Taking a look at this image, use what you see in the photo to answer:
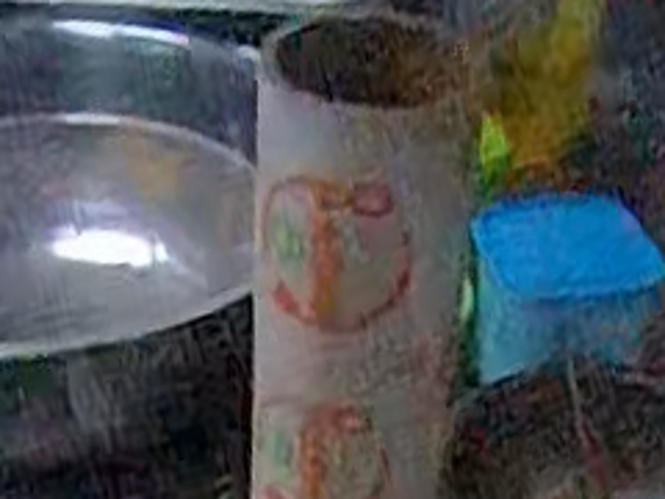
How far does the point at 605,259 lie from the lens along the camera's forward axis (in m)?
0.833

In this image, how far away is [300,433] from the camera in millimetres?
722

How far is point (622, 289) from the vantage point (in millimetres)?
844

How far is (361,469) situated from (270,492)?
0.149ft

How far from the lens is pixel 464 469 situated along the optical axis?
2.501ft

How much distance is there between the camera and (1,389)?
86.9 centimetres

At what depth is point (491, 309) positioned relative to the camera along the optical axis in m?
0.777

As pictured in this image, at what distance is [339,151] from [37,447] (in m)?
0.378

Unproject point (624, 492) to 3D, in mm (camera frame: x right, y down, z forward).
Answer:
(160, 133, 846)

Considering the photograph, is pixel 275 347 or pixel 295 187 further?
pixel 275 347

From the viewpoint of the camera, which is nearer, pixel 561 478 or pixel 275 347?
pixel 275 347

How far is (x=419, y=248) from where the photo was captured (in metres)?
0.707

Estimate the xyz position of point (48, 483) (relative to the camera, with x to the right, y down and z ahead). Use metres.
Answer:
(-0.168, 0.139, 0.936)

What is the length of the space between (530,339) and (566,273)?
0.040 metres

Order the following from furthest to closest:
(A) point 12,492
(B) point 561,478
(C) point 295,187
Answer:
(A) point 12,492 → (B) point 561,478 → (C) point 295,187

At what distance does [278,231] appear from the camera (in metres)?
0.651

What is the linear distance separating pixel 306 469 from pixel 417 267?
11.0cm

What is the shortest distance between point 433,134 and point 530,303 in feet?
0.628

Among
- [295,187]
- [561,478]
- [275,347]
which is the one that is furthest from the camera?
[561,478]

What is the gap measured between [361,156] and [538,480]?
0.261m

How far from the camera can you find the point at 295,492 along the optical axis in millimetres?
736

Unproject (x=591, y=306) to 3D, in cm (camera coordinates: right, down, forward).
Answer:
(13.7, 3.0, 82.0)
